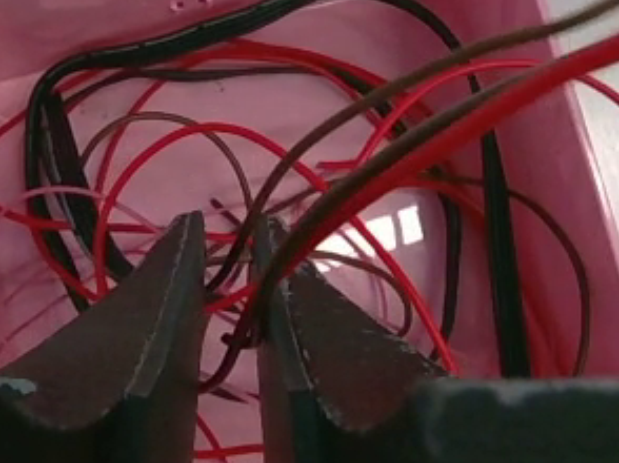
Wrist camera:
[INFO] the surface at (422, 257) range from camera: 0.248 m
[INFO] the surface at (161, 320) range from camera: 0.096 m
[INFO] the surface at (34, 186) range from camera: 0.227 m
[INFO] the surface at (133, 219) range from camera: 0.238 m
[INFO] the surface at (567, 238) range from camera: 0.200 m
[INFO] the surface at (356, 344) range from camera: 0.090 m
